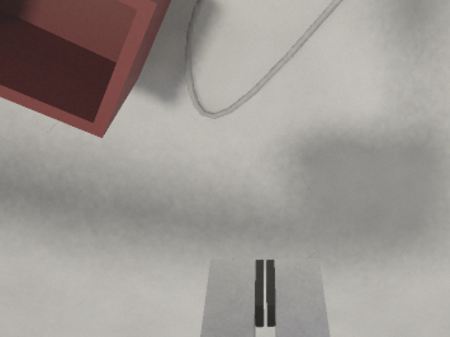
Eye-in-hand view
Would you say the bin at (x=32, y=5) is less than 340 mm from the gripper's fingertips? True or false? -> True
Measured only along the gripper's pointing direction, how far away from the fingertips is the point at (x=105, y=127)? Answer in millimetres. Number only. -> 84
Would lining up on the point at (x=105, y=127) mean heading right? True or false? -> False
